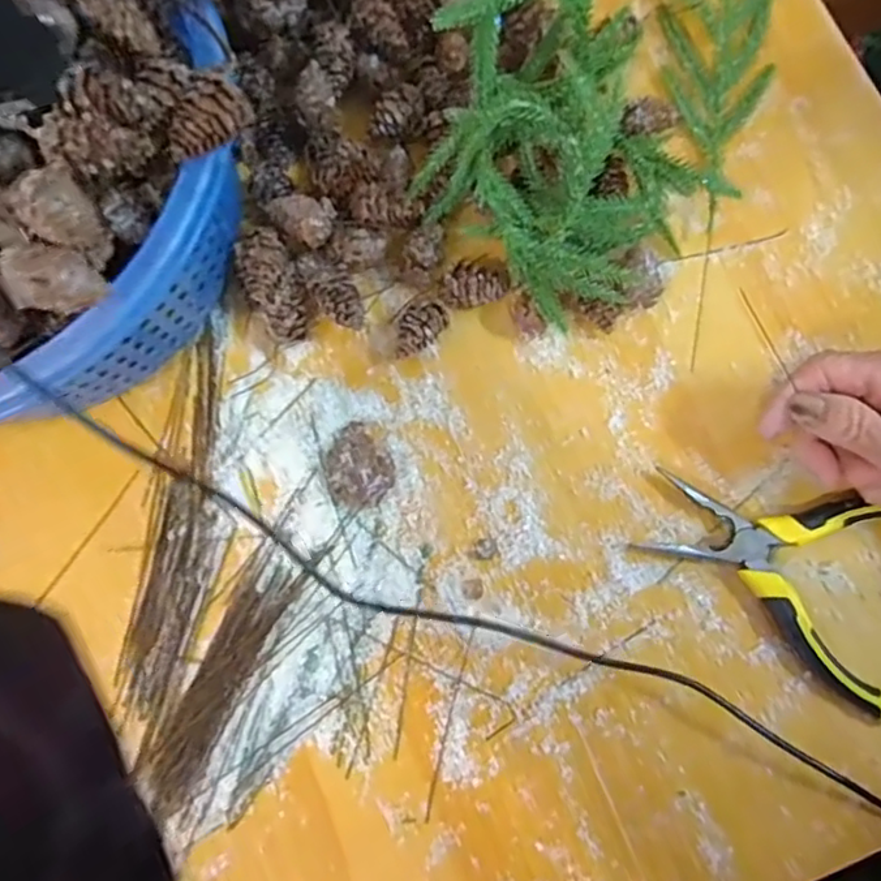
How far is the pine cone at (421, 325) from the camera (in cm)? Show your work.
Edges: (417, 299), (417, 355)
Physical span ~ 2.9 cm
Span in pixels = 355 - 299 = 56 px
Focal length ~ 730 px
Depth = focal length * physical span / span in pixels = 730 * 2.9 / 56 = 37.8 cm
